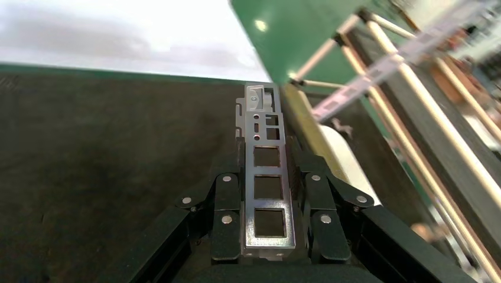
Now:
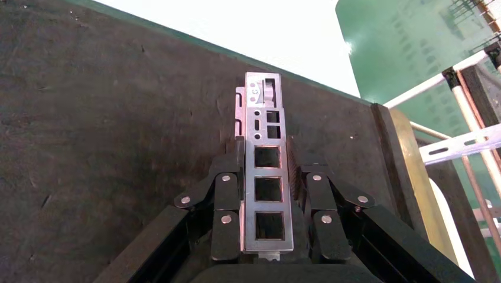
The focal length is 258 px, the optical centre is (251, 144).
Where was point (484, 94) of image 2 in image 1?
[363, 49]
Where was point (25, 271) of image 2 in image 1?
out of view
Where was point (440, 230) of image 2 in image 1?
[335, 167]
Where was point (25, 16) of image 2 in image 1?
out of view
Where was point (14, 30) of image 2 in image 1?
out of view
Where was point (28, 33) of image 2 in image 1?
out of view
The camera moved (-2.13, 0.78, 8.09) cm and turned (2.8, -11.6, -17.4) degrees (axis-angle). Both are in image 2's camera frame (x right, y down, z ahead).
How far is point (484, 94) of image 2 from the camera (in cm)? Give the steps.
Match in image 1: (363, 49)
Lens distortion: small
With the camera's turn undone = (363, 49) rotated by (-2.8, 11.6, 17.4) degrees = (455, 102)
Parallax in x = 455 - 484 = -29 px
Pixels from centre = 455 - 251 = 204 px
Depth = (focal length * move right - pixels from centre * move ahead) / parallax = (258 * (-2.13) - 204 * 8.09) / (-29) = (-549.54 - 1650.36) / (-29) = -2199.9 / (-29) = 75.9 cm
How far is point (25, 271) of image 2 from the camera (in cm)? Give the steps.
Match in image 1: out of view, so can't triangulate
Depth by eye ≈ 12.7 cm
